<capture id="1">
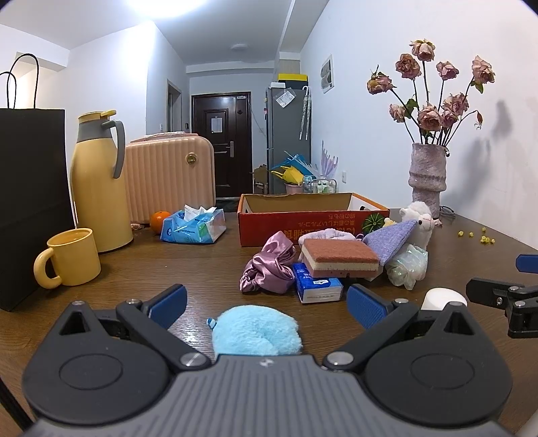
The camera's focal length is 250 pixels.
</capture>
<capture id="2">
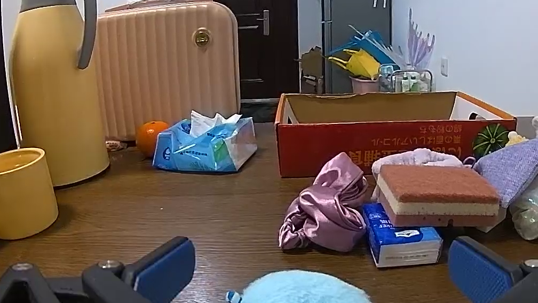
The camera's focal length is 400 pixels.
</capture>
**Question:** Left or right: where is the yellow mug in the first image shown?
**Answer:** Left.

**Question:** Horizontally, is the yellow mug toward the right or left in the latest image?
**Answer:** Left.

